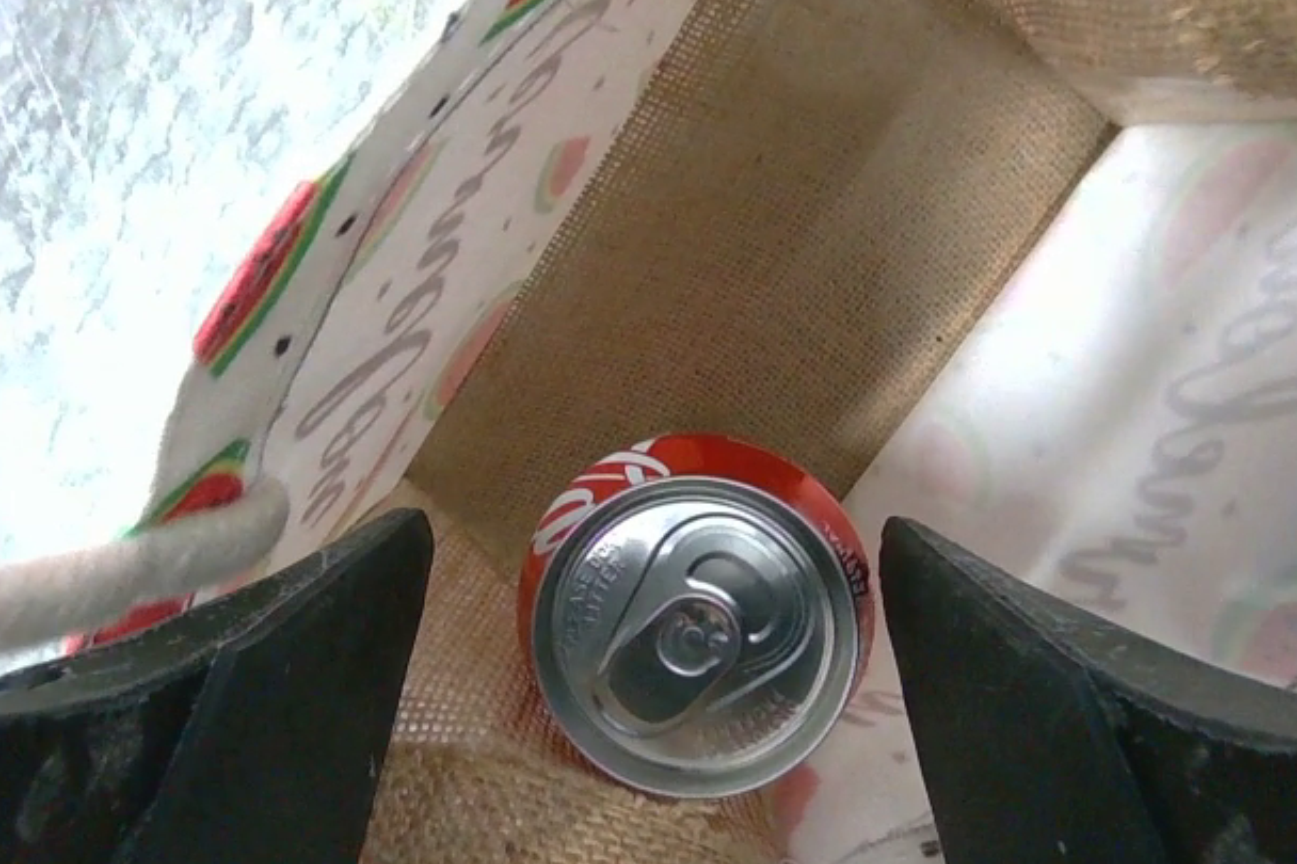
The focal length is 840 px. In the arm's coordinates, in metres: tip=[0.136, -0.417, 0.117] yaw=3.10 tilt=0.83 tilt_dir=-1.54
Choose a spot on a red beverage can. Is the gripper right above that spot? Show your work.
Red beverage can: at (696, 613)
Going straight down, the gripper lands at: (668, 533)
Error right in the image ~ 0.006 m
Error up in the image ~ -0.011 m
Image right, in the arm's axes = (cos(yaw), sin(yaw)) = (cos(3.10), sin(3.10)) = (-0.999, 0.042)
Image up, in the arm's axes = (-sin(yaw), cos(yaw)) = (-0.042, -0.999)
Move = error right * image right + error up * image up = 0.006 * (-0.999, 0.042) + (-0.011) * (-0.042, -0.999) = (-0.006, 0.011) m
Target = tip + move = (0.136, -0.417) + (-0.006, 0.011) = (0.130, -0.406) m
Length of the move = sqrt((-0.006)**2 + 0.011**2) = 0.013 m
Lined up (within 0.02 m)? 0.013 < 0.02, so yes
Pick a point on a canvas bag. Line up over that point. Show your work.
Canvas bag: at (771, 190)
Going straight down, the gripper lands at: (668, 533)
Error right in the image ~ 0.022 m
Error up in the image ~ 0.083 m
Image right, in the arm's axes = (cos(yaw), sin(yaw)) = (cos(3.10), sin(3.10)) = (-0.999, 0.042)
Image up, in the arm's axes = (-sin(yaw), cos(yaw)) = (-0.042, -0.999)
Move = error right * image right + error up * image up = 0.022 * (-0.999, 0.042) + 0.083 * (-0.042, -0.999) = (-0.025, -0.082) m
Target = tip + move = (0.136, -0.417) + (-0.025, -0.082) = (0.111, -0.499) m
Length of the move = sqrt((-0.025)**2 + (-0.082)**2) = 0.086 m
Already lined up (within 0.02 m)? 0.086 >= 0.02, so no
